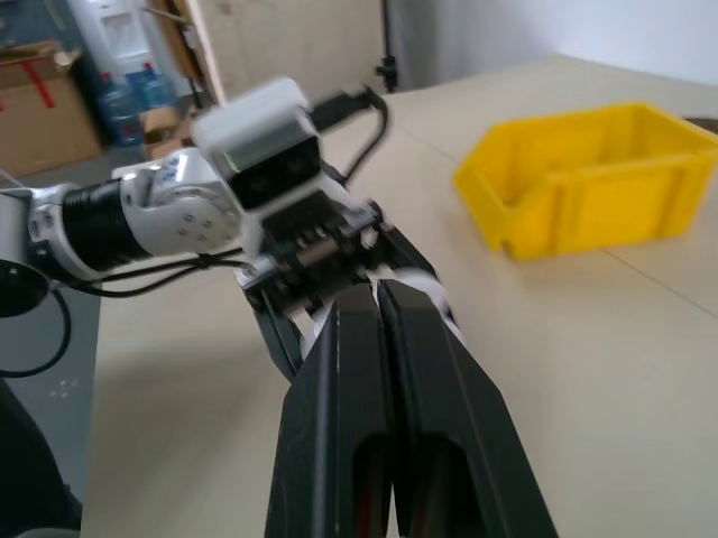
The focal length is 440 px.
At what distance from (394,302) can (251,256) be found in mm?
167

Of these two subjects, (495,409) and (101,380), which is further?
(101,380)

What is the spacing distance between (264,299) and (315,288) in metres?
0.03

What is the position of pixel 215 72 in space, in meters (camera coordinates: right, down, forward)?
(-0.328, -0.476, 1.058)

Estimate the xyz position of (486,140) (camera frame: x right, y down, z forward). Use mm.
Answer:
(128, -124, 424)

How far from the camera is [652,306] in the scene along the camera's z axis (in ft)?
1.08

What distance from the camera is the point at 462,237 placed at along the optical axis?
41.3cm

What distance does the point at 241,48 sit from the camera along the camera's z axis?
1050mm

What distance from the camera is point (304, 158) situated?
20.2 centimetres

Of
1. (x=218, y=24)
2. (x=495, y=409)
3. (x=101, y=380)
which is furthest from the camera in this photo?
(x=218, y=24)

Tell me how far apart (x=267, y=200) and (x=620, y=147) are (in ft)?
1.34

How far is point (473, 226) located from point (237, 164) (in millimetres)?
287

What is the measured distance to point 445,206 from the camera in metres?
0.46

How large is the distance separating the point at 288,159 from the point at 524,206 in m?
0.21

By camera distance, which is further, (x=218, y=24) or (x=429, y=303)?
(x=218, y=24)

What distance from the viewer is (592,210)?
351mm

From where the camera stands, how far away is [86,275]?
294 mm

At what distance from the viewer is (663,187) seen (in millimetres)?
345

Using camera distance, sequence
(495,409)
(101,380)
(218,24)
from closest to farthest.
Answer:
(495,409)
(101,380)
(218,24)

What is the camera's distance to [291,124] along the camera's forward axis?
189 mm

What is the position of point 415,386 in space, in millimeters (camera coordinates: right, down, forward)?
(9, 16, 62)

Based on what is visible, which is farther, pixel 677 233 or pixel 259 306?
pixel 677 233

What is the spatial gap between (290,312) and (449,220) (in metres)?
0.27
